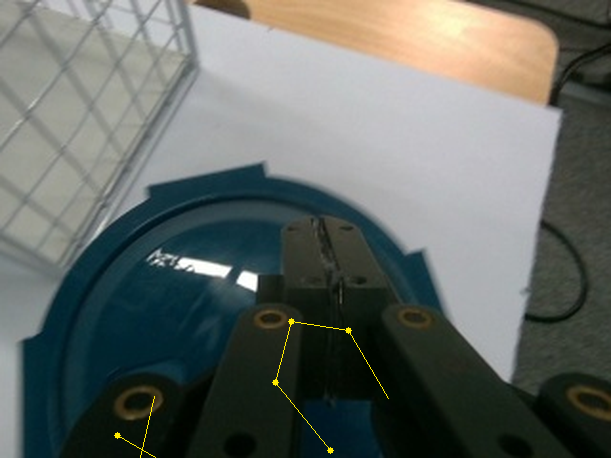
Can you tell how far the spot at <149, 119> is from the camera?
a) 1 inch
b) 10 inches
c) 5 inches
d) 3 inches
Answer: b) 10 inches
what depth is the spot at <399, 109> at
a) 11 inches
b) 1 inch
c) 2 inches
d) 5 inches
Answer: a) 11 inches
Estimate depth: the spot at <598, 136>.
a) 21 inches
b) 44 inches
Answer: b) 44 inches
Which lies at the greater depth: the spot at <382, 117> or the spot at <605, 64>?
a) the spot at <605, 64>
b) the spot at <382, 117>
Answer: a) the spot at <605, 64>
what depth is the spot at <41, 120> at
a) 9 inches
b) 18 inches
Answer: a) 9 inches
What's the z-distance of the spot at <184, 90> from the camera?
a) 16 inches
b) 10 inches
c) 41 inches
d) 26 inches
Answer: b) 10 inches
